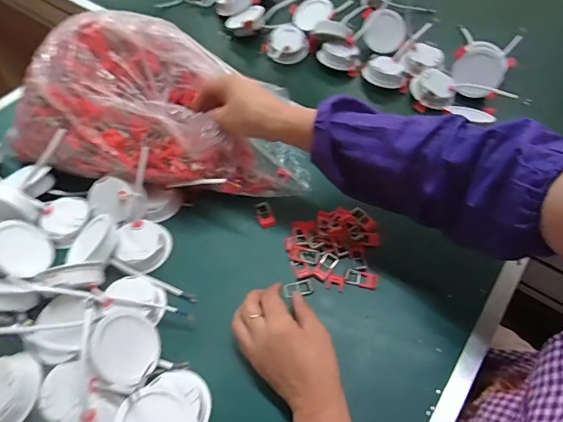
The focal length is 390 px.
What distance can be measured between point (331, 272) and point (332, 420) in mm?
168

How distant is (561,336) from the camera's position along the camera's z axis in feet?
0.99

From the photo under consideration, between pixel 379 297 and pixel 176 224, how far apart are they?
27.3 centimetres

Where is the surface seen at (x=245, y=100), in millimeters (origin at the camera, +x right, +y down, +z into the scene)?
(-39, -121, 432)

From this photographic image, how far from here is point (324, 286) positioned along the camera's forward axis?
0.47 metres

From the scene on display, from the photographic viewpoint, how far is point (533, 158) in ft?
1.02

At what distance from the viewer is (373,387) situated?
1.345 ft

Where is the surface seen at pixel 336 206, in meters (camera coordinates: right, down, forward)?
(0.073, -0.006, 0.521)

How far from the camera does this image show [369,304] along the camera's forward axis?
45.5 cm

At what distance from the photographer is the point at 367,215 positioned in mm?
514

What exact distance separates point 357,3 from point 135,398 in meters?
0.79

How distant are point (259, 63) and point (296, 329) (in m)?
0.52

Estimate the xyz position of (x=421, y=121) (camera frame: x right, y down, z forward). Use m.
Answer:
(0.136, -0.087, 0.382)

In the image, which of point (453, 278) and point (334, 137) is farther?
point (453, 278)

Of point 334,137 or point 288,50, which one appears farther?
point 288,50

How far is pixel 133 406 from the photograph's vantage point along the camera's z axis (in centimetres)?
34.3

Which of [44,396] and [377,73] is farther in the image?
[377,73]

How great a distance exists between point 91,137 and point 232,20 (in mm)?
428

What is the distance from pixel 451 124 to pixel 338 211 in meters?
0.19

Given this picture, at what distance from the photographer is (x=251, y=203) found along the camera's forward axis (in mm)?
535

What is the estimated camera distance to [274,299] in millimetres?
410

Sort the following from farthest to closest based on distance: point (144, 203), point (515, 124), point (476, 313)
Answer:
1. point (144, 203)
2. point (476, 313)
3. point (515, 124)

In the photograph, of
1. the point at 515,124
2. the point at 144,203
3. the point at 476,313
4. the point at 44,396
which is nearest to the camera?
the point at 515,124
